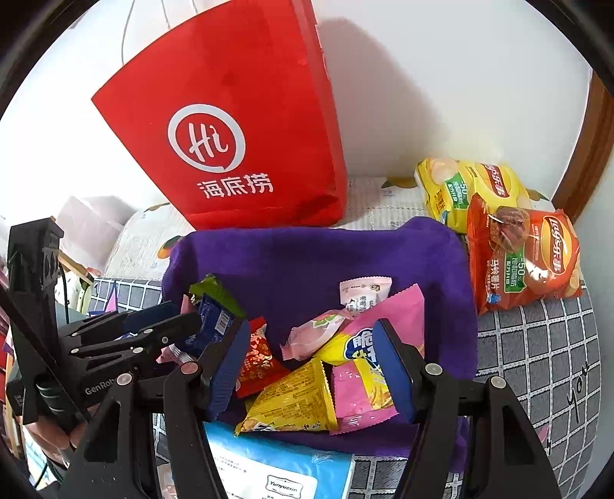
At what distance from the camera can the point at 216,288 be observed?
23.2 cm

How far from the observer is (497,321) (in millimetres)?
185

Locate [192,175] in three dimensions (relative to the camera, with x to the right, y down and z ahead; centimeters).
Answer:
(-13.3, -9.6, 22.8)

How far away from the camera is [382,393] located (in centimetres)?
14.6

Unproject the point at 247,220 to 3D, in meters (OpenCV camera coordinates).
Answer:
(-0.081, -0.051, 0.289)

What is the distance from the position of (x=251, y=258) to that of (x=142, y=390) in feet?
0.730

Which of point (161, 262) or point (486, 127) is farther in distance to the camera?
point (161, 262)

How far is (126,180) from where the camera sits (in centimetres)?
37.4

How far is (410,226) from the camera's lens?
0.787ft

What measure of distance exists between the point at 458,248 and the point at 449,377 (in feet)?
0.565

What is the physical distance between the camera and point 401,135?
0.279m

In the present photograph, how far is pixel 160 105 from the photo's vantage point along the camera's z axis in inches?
5.71

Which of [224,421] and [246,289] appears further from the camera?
[246,289]

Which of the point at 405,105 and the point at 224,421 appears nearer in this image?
the point at 224,421

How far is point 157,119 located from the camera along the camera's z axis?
15.9 centimetres

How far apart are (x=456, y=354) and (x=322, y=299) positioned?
0.143m

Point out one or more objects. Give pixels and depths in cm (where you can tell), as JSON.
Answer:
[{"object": "orange chip bag", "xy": [526, 261]}, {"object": "blue-and-white tissue pack", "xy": [276, 461], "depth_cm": 12.3}, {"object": "pink-and-yellow packet", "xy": [361, 346], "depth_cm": 16.4}, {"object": "red paper bag", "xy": [238, 134], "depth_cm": 17.9}, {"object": "yellow packet", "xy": [292, 399], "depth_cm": 15.9}, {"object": "blue packet", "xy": [211, 323], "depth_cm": 19.5}]

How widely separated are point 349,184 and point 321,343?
0.239 metres
